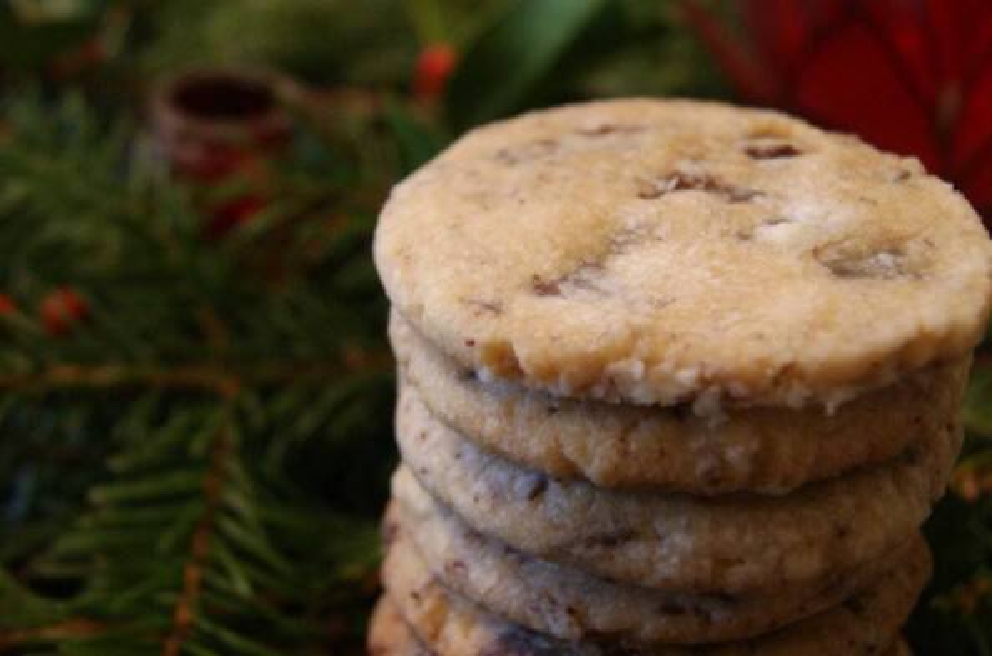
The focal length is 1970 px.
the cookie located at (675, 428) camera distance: 6.8in
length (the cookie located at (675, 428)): 1.9in
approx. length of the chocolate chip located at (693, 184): 0.5in
